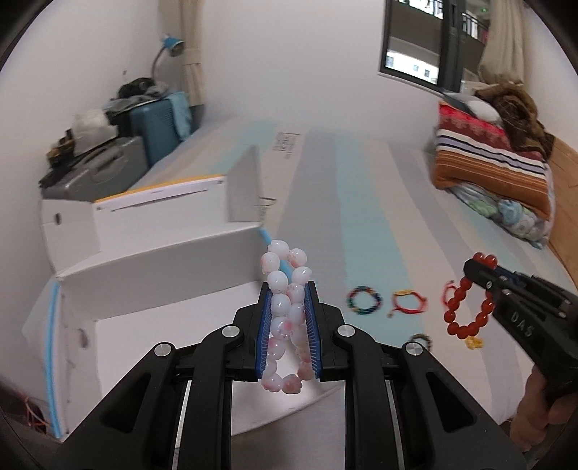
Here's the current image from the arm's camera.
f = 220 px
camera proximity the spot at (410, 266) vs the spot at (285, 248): the spot at (285, 248)
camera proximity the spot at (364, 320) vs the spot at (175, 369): the spot at (175, 369)
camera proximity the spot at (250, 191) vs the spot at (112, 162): the spot at (250, 191)
